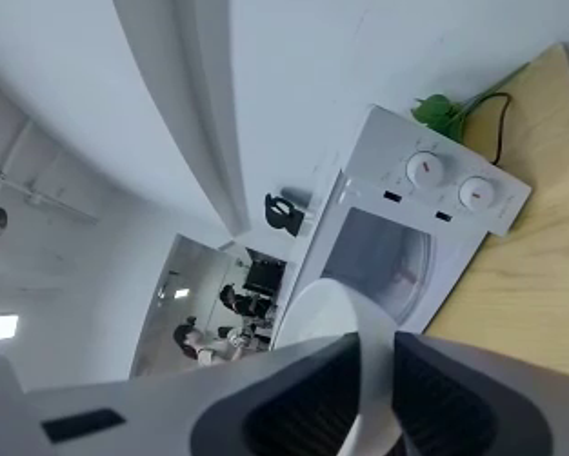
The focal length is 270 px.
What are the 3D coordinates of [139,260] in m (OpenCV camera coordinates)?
(-1.774, 0.405, 3.404)

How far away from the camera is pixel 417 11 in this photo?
1.170 ft

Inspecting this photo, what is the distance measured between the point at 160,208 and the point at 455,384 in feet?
12.65

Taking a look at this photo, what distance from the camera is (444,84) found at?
18.68 inches

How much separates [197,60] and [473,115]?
78.4 centimetres

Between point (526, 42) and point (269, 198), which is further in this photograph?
point (269, 198)

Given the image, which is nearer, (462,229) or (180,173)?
(462,229)

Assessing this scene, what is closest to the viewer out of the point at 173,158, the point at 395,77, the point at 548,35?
the point at 548,35

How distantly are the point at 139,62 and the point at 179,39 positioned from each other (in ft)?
0.54

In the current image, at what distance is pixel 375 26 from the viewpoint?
0.43 metres

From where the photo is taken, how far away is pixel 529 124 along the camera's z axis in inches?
11.68

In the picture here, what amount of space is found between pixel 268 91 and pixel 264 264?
3.69m

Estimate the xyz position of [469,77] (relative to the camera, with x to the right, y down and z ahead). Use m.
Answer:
(0.362, -0.314, 0.422)

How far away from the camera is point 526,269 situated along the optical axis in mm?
258

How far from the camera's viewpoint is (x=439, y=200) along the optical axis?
0.29 m

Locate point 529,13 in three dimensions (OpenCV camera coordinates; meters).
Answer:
(0.363, -0.349, 0.240)

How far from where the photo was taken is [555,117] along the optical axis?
24.4 centimetres

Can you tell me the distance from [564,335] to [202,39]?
0.94m

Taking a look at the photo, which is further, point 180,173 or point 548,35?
point 180,173

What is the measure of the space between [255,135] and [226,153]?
14.08 inches

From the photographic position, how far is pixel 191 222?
3.58 m

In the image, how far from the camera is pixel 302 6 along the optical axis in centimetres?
45.6

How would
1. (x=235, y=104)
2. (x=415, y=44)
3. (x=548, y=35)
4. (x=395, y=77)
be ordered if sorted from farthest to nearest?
1. (x=235, y=104)
2. (x=395, y=77)
3. (x=415, y=44)
4. (x=548, y=35)
